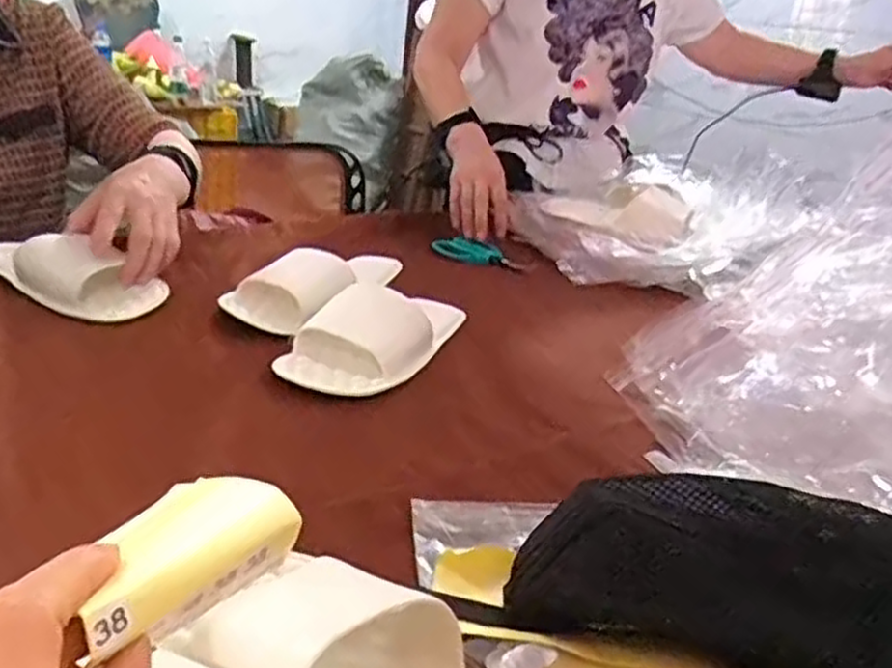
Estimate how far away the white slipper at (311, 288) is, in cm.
77.2
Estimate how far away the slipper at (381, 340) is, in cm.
69.3
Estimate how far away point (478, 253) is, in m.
0.999
